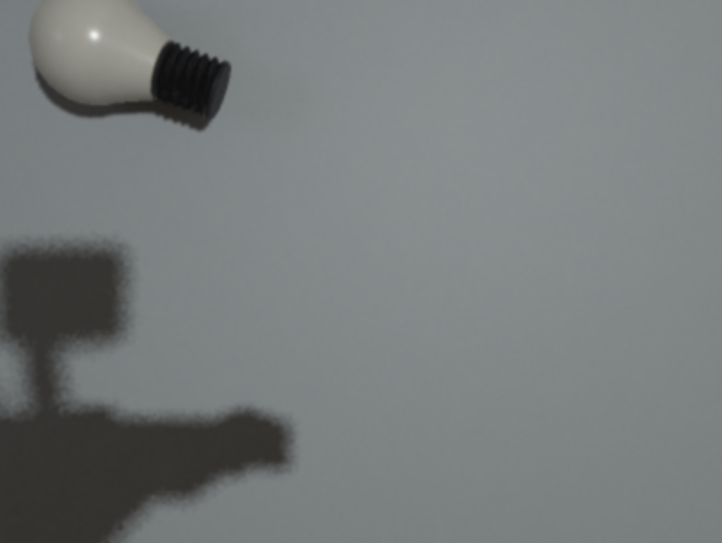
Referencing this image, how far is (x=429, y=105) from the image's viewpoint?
291 mm

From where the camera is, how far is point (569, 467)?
318 millimetres

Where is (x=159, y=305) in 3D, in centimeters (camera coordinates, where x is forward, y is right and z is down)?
(29.2, -9.6, 1.6)

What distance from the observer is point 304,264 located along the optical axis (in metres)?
0.295

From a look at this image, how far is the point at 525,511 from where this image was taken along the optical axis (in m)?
0.319

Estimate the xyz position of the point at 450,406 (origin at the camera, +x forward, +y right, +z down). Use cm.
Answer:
(30.9, 4.3, 6.5)

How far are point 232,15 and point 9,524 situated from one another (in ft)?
0.869

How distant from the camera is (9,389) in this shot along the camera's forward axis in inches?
11.45

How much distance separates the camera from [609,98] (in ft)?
0.976

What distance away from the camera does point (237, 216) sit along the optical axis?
0.290 meters

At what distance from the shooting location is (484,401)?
310 millimetres
